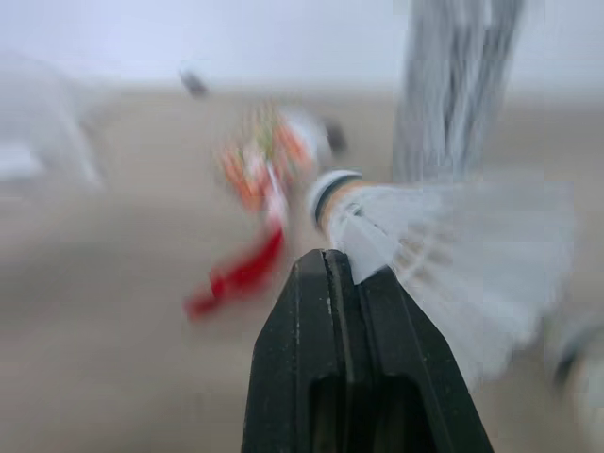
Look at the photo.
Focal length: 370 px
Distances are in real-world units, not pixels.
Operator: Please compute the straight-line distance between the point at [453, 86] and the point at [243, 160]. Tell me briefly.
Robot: It's about 6.1 inches.
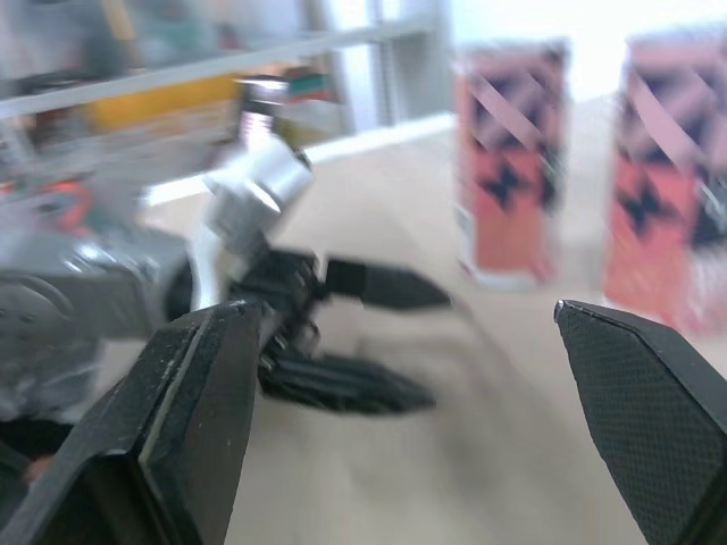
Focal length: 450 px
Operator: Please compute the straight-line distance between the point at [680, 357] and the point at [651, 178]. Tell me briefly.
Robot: It's about 6.8 inches.
